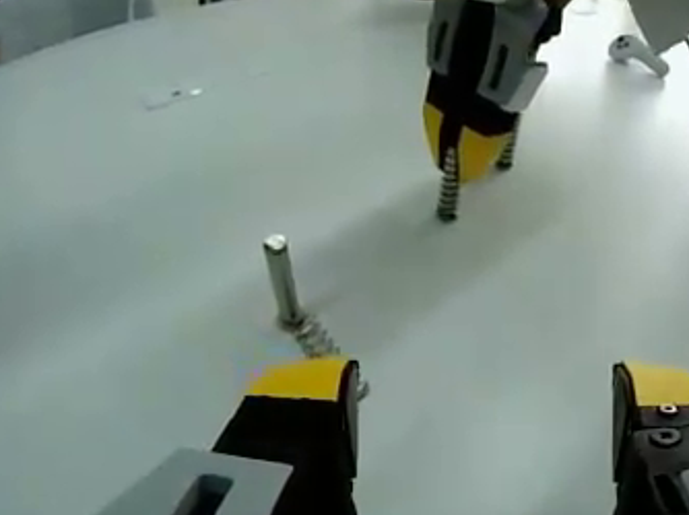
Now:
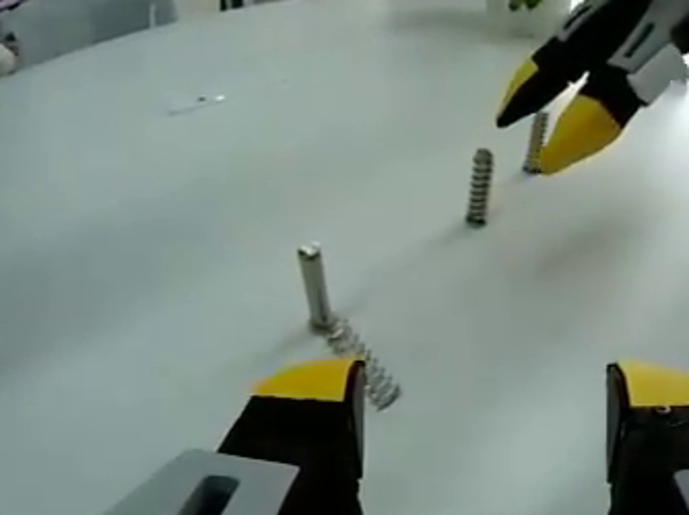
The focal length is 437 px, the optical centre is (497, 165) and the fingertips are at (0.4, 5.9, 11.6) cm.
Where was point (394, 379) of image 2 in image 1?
[362, 375]
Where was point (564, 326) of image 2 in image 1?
[539, 322]
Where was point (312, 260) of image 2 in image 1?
[279, 255]
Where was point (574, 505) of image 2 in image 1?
[570, 501]
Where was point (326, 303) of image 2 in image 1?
[295, 299]
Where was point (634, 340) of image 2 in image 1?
[614, 337]
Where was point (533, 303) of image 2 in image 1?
[510, 300]
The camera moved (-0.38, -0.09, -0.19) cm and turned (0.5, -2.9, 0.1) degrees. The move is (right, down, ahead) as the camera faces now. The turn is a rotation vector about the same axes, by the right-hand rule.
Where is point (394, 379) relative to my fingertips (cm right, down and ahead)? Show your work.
Same point in image 1: (362, 375)
Lens distortion: too large to triangulate
Depth ≈ 19.7 cm
Right of the camera ≈ -5.2 cm
Down from the camera ≈ 10.8 cm
Offset = (right, down, depth) − fingertips = (-5.2, 10.8, 19.7) − (0.4, 5.9, 11.6) = (-5.6, 4.9, 8.1) cm
Is that point where the fingertips would close? no
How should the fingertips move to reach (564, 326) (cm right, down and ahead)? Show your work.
Same point in image 1: (539, 322)
Lens distortion: small
With the camera's turn undone = (539, 322) rotated by (-0.5, 2.9, -0.1) degrees = (562, 327)
Shift in x = 562 − 564 = -2 px, too small to triangulate
Depth ≈ 24.3 cm
Right of the camera ≈ 3.9 cm
Down from the camera ≈ 9.5 cm
Offset = (right, down, depth) − fingertips = (3.9, 9.5, 24.3) − (0.4, 5.9, 11.6) = (3.5, 3.6, 12.7) cm
Is that point where the fingertips would close? no
